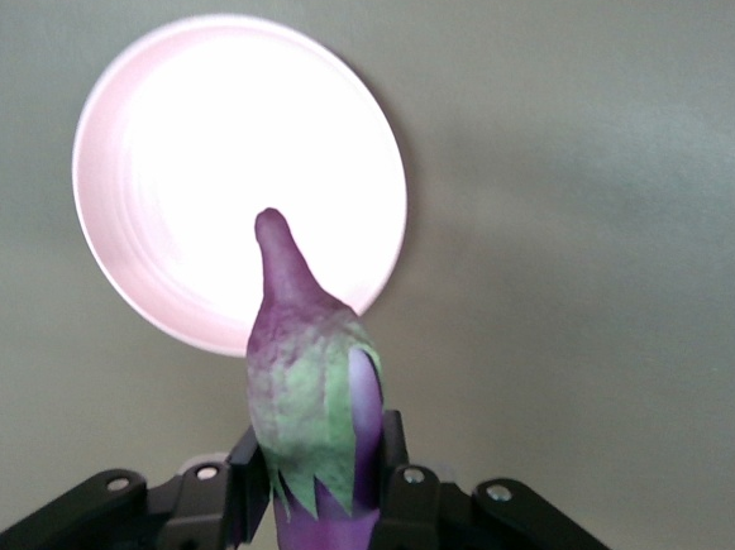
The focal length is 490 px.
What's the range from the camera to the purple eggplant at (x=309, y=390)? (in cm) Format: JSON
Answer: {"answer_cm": 11.3}
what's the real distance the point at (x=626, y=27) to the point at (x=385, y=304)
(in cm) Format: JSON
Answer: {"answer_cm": 21.3}
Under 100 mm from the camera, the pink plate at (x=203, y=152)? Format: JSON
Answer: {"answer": false}
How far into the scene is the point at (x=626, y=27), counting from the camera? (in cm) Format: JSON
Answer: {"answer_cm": 26.9}
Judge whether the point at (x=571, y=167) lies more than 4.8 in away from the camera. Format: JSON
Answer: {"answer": true}
